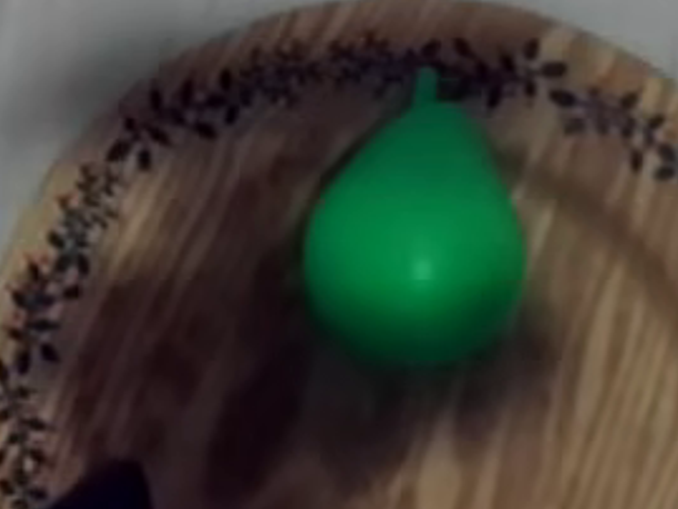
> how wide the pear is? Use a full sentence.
The width of the pear is 0.064 m.
